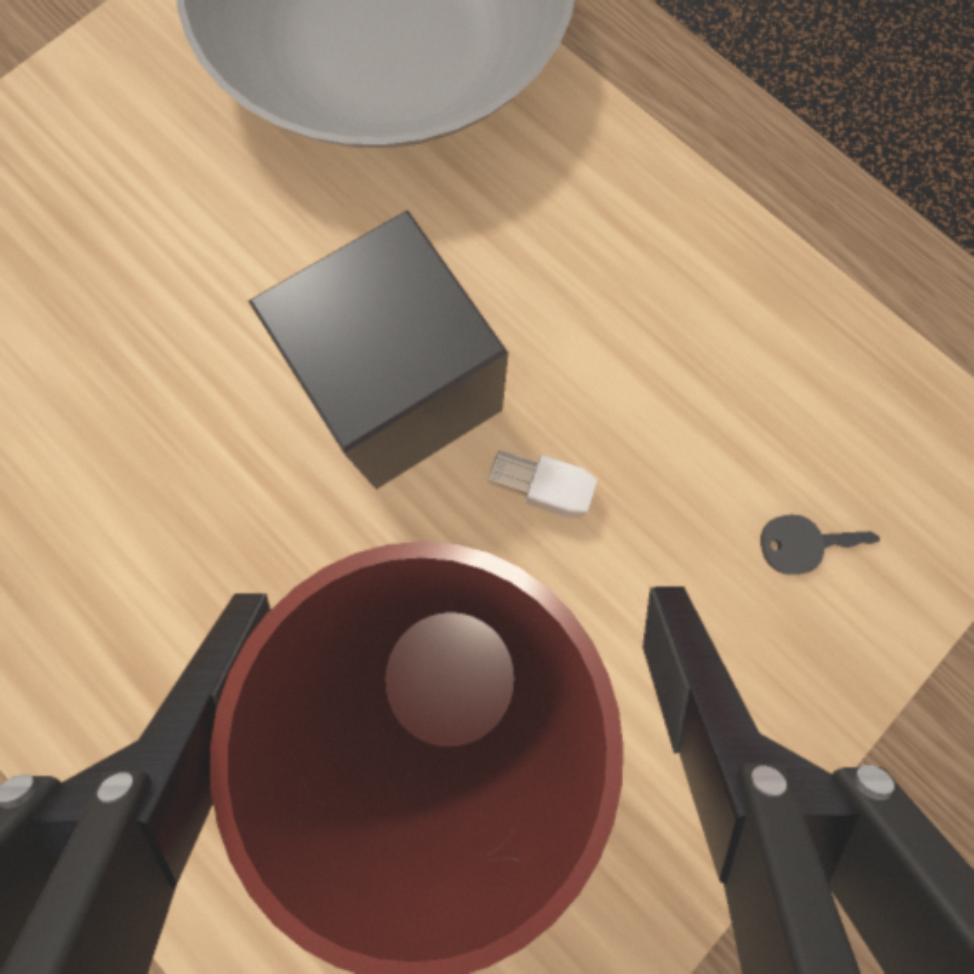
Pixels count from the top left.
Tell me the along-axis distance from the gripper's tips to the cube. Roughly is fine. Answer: roughly 0.07 m
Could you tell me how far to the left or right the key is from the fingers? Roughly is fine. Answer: right by 0.12 m
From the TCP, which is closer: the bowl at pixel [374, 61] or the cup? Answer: the cup
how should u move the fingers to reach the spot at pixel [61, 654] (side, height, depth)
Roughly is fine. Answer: left by 0.14 m, down by 0.06 m and forward by 0.05 m
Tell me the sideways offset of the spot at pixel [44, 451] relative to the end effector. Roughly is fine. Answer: left by 0.16 m
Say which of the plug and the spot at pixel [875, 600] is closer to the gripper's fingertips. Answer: the plug
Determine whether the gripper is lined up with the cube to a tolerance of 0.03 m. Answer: no
